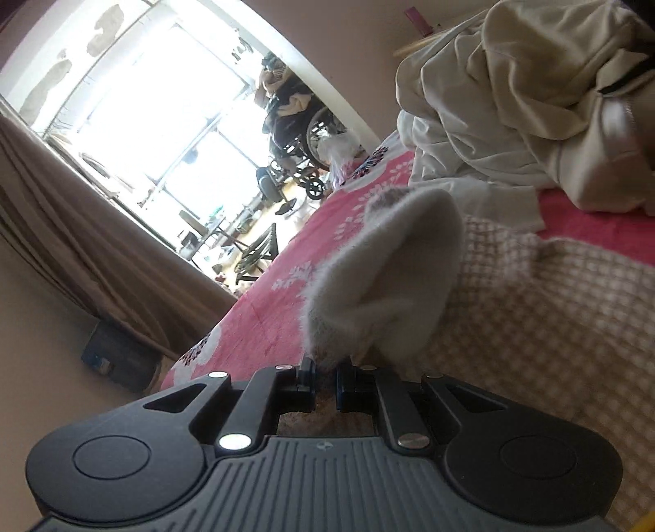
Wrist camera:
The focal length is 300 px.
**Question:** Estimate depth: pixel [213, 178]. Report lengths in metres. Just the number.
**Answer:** 2.62

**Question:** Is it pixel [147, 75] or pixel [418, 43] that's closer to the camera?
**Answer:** pixel [418, 43]

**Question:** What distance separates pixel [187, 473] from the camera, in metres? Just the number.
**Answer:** 0.05

